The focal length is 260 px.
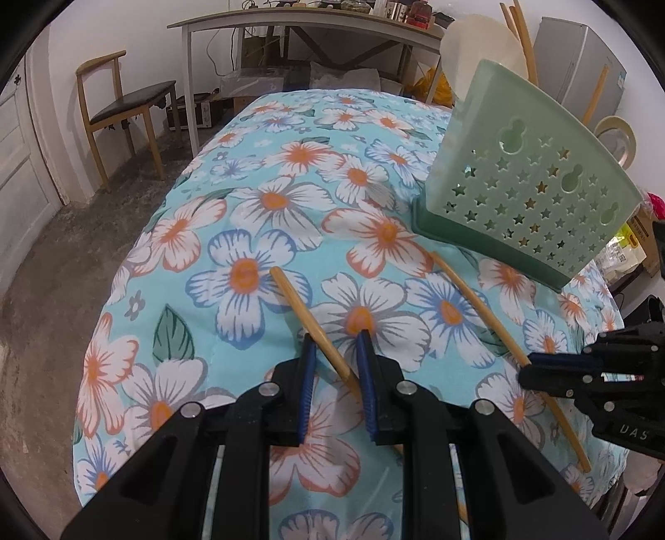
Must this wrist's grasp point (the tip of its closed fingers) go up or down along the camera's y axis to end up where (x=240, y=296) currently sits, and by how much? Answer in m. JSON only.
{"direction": "up", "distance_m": 0.026}

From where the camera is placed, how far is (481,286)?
156mm

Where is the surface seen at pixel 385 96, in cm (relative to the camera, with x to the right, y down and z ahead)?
(8.5, -30.1, 33.6)

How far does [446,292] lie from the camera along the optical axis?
5.82 inches

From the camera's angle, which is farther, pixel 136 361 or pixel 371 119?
pixel 371 119

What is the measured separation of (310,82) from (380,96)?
92.2cm

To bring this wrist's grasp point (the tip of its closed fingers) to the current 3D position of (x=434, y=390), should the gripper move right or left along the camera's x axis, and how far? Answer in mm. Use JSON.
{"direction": "right", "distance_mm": 51}

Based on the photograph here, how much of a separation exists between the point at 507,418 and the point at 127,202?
128.2cm

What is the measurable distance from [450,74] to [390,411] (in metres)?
0.197

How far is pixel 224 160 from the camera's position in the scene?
0.206 m

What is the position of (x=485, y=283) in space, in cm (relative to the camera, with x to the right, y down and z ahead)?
(10.8, 0.3, 15.8)

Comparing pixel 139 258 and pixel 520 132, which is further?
pixel 139 258

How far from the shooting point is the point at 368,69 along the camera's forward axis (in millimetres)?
1027

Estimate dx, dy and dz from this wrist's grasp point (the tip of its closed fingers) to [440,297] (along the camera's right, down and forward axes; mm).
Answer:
(65, -24, 14)

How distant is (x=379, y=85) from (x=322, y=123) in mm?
1229

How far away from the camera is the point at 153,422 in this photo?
0.267 ft

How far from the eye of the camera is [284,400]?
7.6 cm

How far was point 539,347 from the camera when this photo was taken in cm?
13.5

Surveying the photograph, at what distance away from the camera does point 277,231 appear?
14.7cm

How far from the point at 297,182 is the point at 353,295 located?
92mm

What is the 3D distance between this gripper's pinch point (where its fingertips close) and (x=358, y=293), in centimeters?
3.1

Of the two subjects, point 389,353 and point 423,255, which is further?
point 423,255

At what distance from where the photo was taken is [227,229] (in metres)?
0.140

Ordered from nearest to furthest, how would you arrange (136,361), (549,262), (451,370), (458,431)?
1. (458,431)
2. (136,361)
3. (451,370)
4. (549,262)

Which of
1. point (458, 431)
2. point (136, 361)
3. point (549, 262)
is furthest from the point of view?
point (549, 262)

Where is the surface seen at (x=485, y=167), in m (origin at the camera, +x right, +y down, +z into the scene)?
(0.098, -0.072, 0.131)

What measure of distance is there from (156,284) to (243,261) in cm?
5.4
